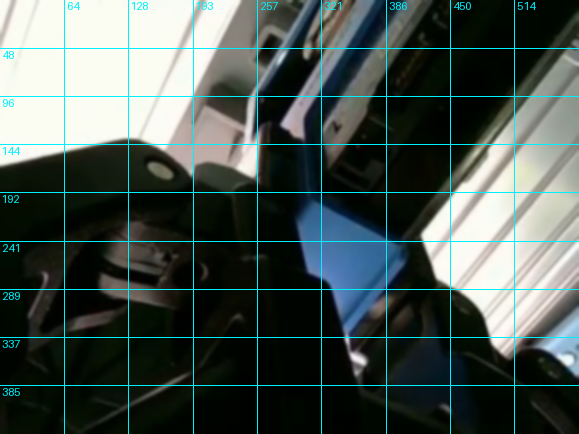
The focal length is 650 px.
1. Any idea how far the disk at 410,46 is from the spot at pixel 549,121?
Approx. 40.4 centimetres.
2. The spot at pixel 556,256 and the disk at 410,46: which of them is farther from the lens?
The spot at pixel 556,256.
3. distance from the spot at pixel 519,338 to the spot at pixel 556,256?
Approx. 8.9 centimetres.
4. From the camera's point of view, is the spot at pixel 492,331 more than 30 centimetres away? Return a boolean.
True
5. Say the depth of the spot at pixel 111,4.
Approx. 45.1 centimetres.
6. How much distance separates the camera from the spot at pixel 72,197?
Approx. 9.3 centimetres.
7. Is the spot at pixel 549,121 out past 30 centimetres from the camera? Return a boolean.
True
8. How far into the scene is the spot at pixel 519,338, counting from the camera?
Approx. 58.9 centimetres.
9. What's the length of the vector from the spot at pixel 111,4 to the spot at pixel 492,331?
Approx. 42.1 centimetres.
